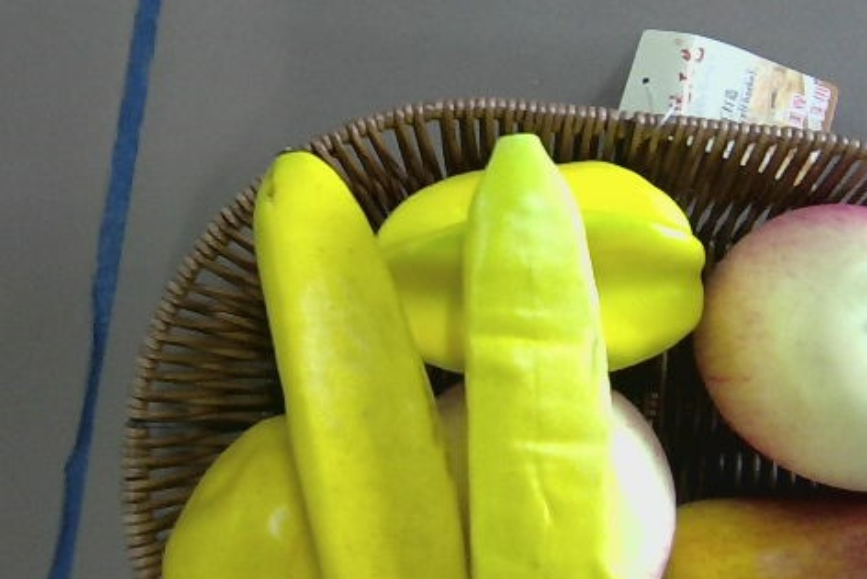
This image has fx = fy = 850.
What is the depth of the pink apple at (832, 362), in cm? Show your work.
True size ≈ 7.8 cm
Opposite edges: (832, 204), (832, 484)
Size in pixels = 484 - 204 = 280 px
Depth = focal length * true size / size in pixels = 850 * 7.8 / 280 = 23.7 cm
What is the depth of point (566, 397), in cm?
19.7
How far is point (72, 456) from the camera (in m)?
0.32
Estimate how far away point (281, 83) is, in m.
0.33
